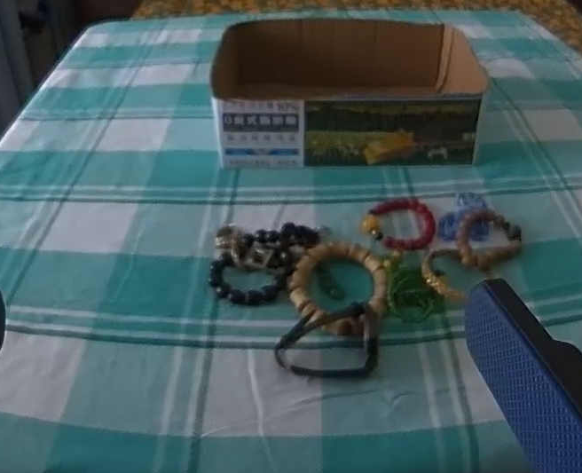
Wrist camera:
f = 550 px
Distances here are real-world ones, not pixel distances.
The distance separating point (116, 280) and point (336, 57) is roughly 42.1 cm.
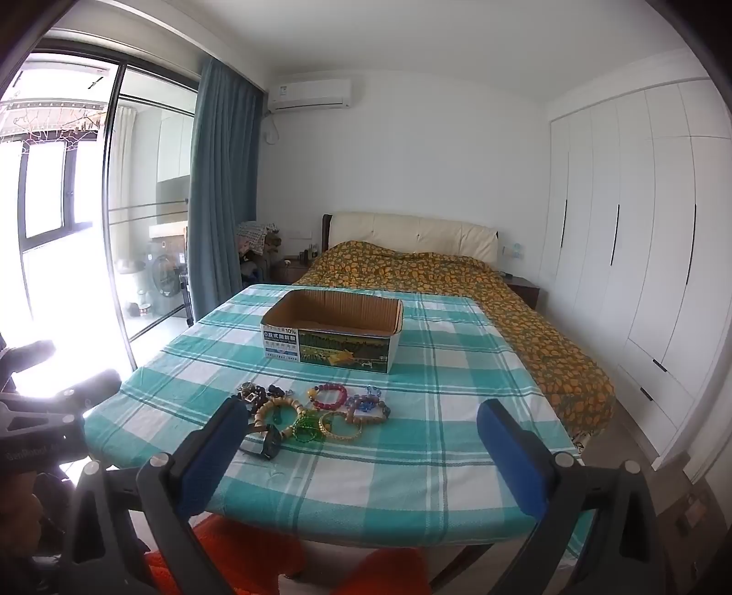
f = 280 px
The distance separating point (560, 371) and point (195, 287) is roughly 237.8 cm.
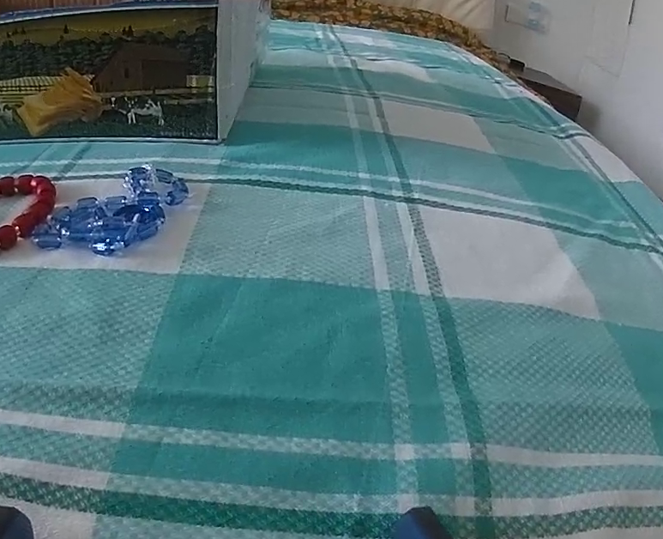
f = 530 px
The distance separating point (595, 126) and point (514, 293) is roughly 277.3 cm.
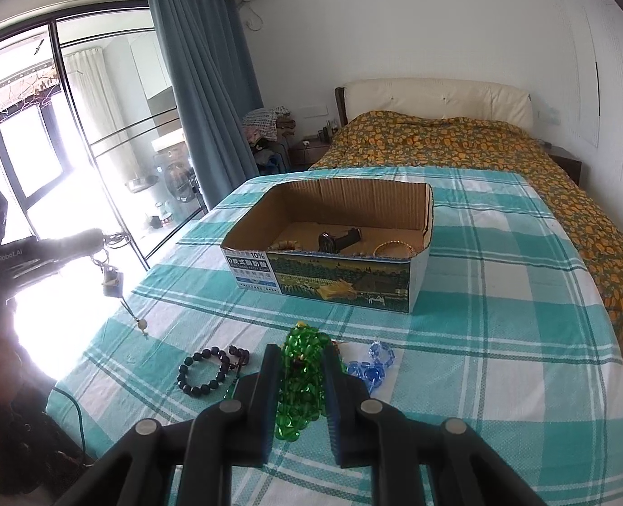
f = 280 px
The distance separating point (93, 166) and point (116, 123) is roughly 175.3 cm.
